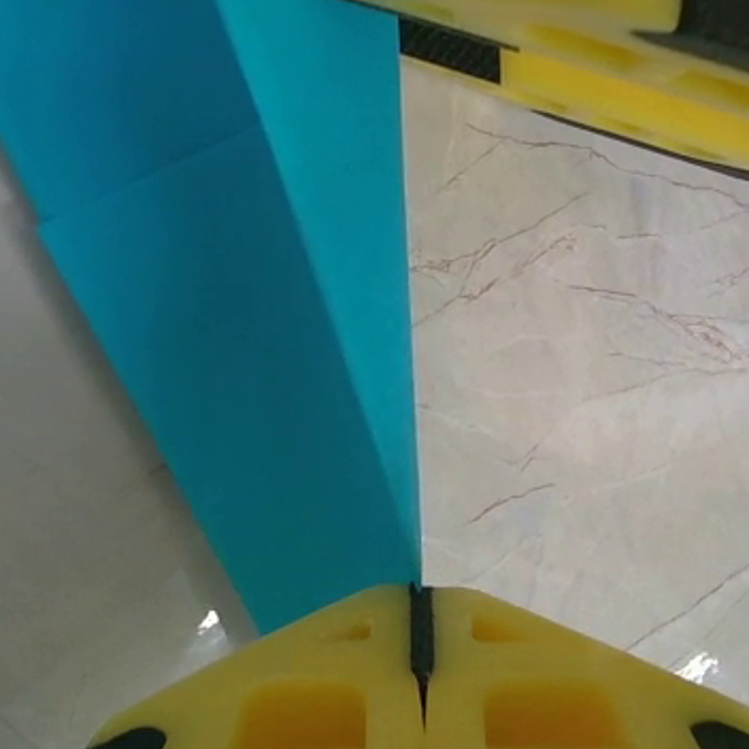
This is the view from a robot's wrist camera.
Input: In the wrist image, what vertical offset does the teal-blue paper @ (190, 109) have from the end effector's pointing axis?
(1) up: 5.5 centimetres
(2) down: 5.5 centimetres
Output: (1)
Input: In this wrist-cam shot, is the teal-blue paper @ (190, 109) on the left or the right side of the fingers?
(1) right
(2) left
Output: (2)
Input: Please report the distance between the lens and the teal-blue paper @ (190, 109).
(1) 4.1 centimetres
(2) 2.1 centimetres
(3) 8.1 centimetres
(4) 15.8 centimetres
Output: (3)
